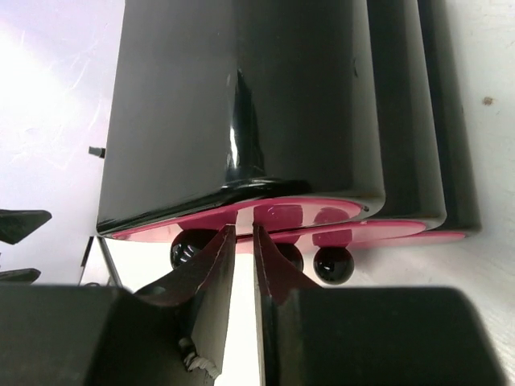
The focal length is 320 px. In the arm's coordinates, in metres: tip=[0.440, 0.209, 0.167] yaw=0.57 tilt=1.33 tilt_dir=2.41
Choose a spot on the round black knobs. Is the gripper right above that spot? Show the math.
Round black knobs: at (334, 264)
Going straight down, the gripper lands at: (244, 232)
Error right in the image ≈ -0.019 m (measured in the arm's xy plane; from this camera angle, the point appears right of the landing spot)
Error up in the image ≈ -0.006 m
Image right, in the arm's axes = (cos(yaw), sin(yaw)) = (cos(0.57), sin(0.57)) = (0.842, 0.540)
Image up, in the arm's axes = (-sin(yaw), cos(yaw)) = (-0.540, 0.842)
Move = error right × image right + error up × image up = -0.019 × (0.842, 0.540) + (-0.006) × (-0.540, 0.842) = (-0.013, -0.015) m
New position = tip + move = (0.440, 0.209) + (-0.013, -0.015) = (0.427, 0.194) m
Distance to move = √((-0.013)² + (-0.015)²) = 0.01985 m
Lined up (within 0.02 m)? 0.01985 < 0.02, so yes
